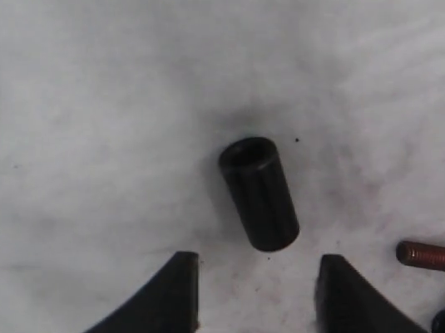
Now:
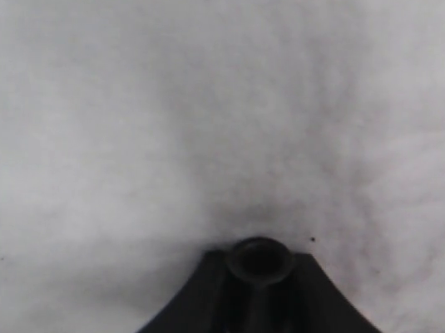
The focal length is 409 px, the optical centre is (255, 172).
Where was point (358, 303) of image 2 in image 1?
[345, 204]
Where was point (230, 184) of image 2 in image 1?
[217, 85]
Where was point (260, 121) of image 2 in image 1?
[239, 19]
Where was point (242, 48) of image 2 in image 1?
out of view
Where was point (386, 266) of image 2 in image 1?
[367, 164]
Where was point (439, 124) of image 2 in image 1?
[403, 16]
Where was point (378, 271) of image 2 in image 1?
[360, 171]
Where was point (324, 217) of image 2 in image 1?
[306, 117]
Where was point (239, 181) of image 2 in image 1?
[225, 82]
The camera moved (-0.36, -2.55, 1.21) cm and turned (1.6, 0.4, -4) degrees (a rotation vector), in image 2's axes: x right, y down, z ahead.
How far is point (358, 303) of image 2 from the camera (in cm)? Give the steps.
Same point in image 1: (345, 204)
Lens distortion: small
Corrected for the turn = (345, 204) rotated by (-1.6, -0.4, 4) degrees = (339, 222)
Parallax in y = 222 - 303 = -81 px
Pixels from centre = 222 - 172 = 50 px
Depth = (focal length * move down - pixels from centre * move ahead) / parallax = (409 * (-2.55) - 50 * 1.21) / (-81) = (-1042.95 - 60.5) / (-81) = -1103.45 / (-81) = 13.6 cm
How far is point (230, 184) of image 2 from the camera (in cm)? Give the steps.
Same point in image 1: (217, 85)
Lens distortion: small
Corrected for the turn = (217, 85) rotated by (-1.6, -0.4, 4) degrees = (220, 94)
Parallax in y = 94 - 184 = -90 px
Pixels from centre = 94 - 172 = -78 px
Depth = (focal length * move down - pixels from centre * move ahead) / parallax = (409 * (-2.55) - (-78) * 1.21) / (-90) = (-1042.95 - (-94.38)) / (-90) = -948.57 / (-90) = 10.5 cm
